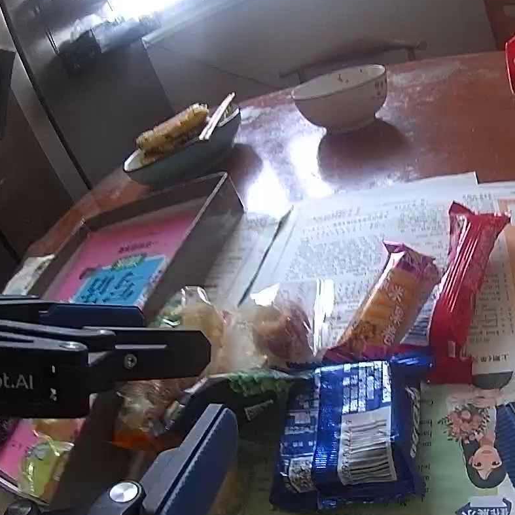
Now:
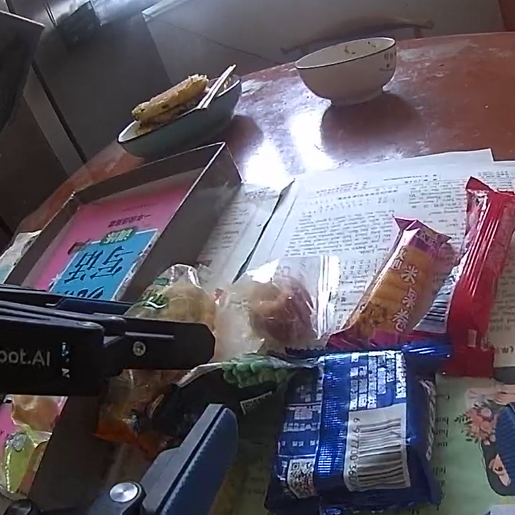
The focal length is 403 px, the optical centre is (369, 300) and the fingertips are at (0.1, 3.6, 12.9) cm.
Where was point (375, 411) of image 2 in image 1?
[364, 413]
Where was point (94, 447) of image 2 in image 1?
[111, 455]
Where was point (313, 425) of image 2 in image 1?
[311, 428]
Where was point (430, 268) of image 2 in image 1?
[416, 287]
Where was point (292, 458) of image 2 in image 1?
[292, 457]
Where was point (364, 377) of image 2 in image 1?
[355, 385]
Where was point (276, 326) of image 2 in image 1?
[277, 344]
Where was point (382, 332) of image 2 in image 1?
[372, 346]
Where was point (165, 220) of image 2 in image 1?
[172, 248]
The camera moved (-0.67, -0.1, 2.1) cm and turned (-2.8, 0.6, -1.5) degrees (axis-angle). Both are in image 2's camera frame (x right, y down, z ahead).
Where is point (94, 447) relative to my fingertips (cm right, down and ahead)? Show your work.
Match in image 1: (111, 455)
Lens distortion: large, but it mostly cancels out here
Without the rotation = (111, 455) rotated by (2.8, -0.6, 1.5) degrees = (106, 427)
Disparity in y = 427 - 447 = -20 px
Pixels from centre = 427 - 300 = 127 px
Depth = (focal length * move down - pixels from centre * move ahead) / disparity = (403 * (-0.1) - 127 * 2.1) / (-20) = (-40.3 - 266.7) / (-20) = -307 / (-20) = 15.3 cm
Right of the camera: about -13.4 cm
Down from the camera: about 7.2 cm
Offset = (right, down, depth) - fingertips = (-13.4, 7.2, 15.3) - (0.1, 3.6, 12.9) = (-13.5, 3.6, 2.4) cm
Between the fingers? no
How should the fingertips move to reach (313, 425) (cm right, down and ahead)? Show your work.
Match in image 1: (311, 428)
Lens distortion: small
Without the rotation = (311, 428) rotated by (2.8, -0.6, 1.5) degrees = (304, 405)
Disparity in y = 405 - 425 = -20 px
Pixels from centre = 405 - 300 = 105 px
Depth = (focal length * move down - pixels from centre * move ahead) / disparity = (403 * (-0.1) - 105 * 2.1) / (-20) = (-40.3 - 220.5) / (-20) = -260.8 / (-20) = 13.0 cm
Right of the camera: about -1.9 cm
Down from the camera: about 4.2 cm
Offset = (right, down, depth) - fingertips = (-1.9, 4.2, 13.0) - (0.1, 3.6, 12.9) = (-2.0, 0.6, 0.1) cm
Between the fingers? yes
